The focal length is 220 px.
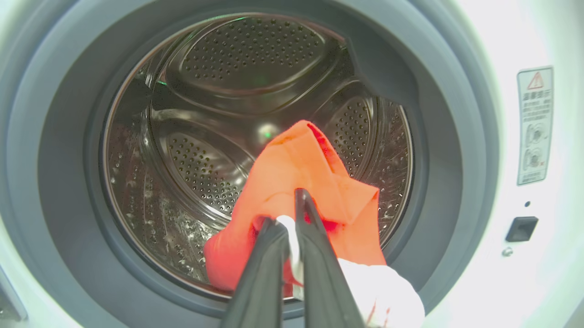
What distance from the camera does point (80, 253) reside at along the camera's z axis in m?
0.204

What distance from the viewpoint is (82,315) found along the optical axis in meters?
0.193

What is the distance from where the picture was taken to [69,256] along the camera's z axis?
0.194 meters

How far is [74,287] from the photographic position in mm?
194

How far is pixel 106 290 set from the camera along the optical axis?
0.214 metres

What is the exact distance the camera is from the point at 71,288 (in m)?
0.192
